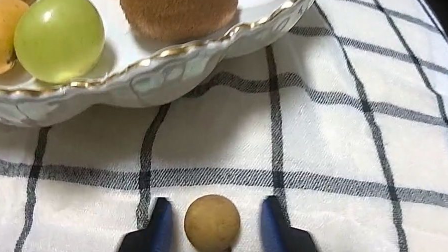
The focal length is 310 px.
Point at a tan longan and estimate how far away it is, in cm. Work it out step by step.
Pixel: (212, 225)
Opposite edges: (183, 225), (241, 225)
Size in the image = 241 - 183 = 58 px
Real size ≈ 2.3 cm
Distance = focal length × real size / size in the image = 310 × 2.3 / 58 = 12.3 cm
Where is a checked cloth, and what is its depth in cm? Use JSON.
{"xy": [361, 131], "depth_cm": 15.2}
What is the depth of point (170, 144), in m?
0.147
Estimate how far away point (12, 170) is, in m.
0.138
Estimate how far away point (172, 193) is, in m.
0.136
